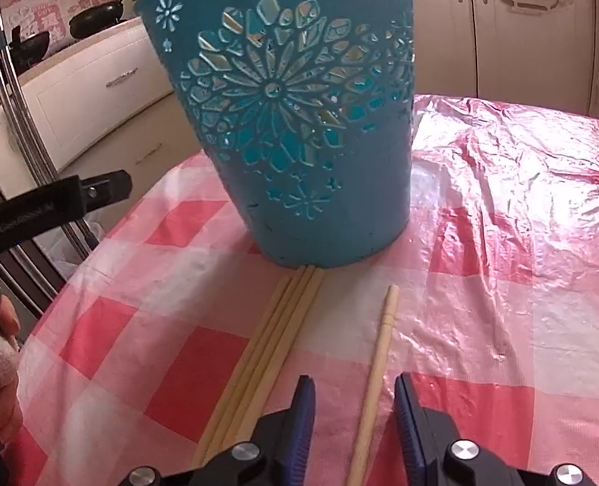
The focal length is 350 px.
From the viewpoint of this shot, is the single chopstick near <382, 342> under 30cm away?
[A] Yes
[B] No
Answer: A
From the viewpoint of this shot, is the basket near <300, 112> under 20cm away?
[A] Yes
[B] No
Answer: A
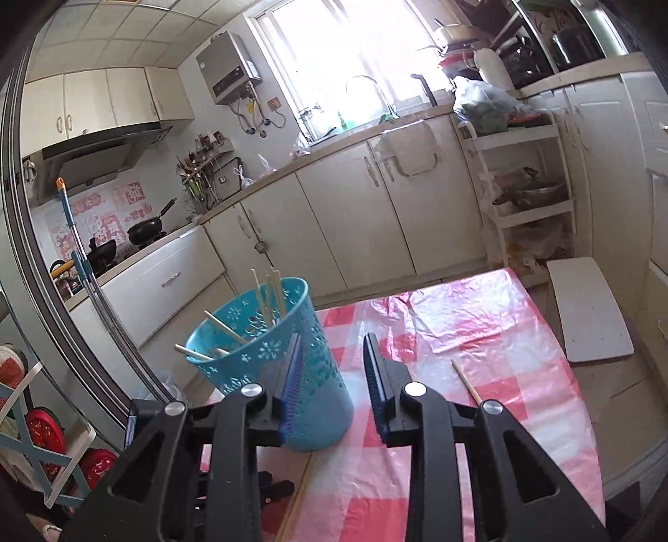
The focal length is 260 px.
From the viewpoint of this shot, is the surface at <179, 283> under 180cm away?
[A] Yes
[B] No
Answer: A
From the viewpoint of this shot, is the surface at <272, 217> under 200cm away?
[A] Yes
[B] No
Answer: A
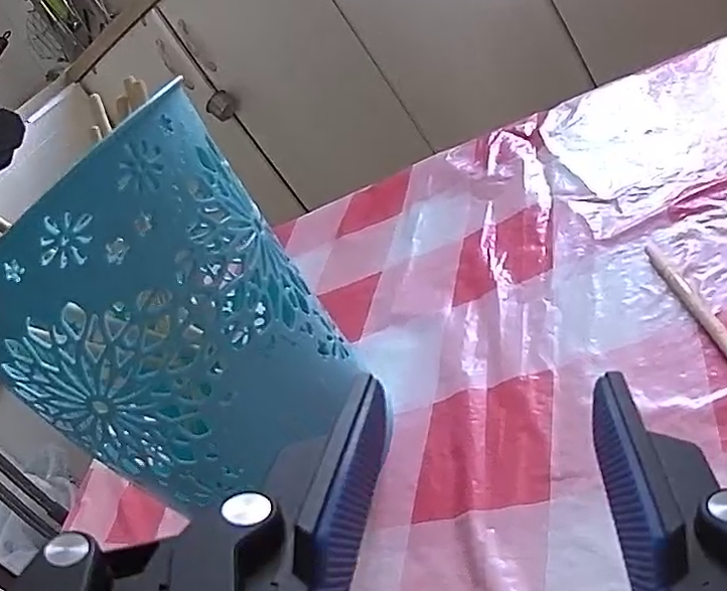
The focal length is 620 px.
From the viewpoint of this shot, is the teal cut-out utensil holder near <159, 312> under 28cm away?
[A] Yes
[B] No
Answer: A
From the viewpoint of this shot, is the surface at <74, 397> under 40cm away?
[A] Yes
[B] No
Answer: A
